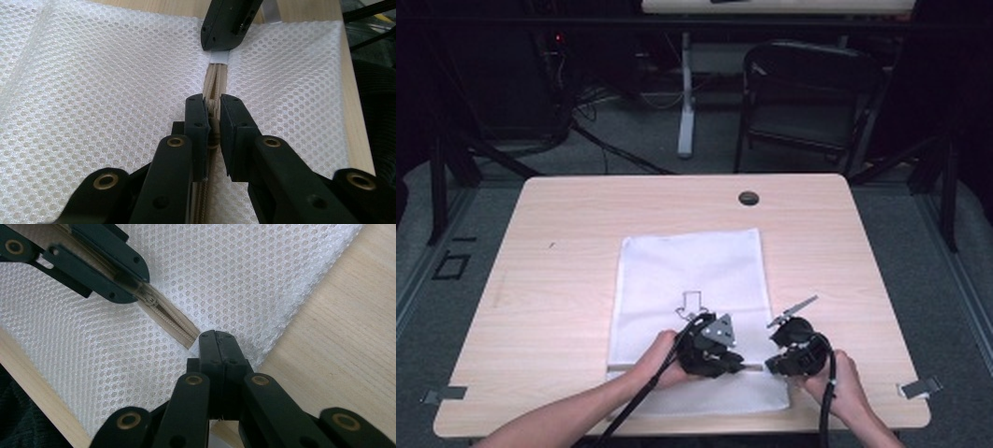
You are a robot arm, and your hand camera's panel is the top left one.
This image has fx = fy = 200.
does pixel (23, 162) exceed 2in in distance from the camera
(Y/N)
Y
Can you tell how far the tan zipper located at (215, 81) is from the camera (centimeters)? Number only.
12.9
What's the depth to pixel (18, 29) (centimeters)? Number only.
13.0
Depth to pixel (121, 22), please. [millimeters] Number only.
141
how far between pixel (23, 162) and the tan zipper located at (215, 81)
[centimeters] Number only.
11.2
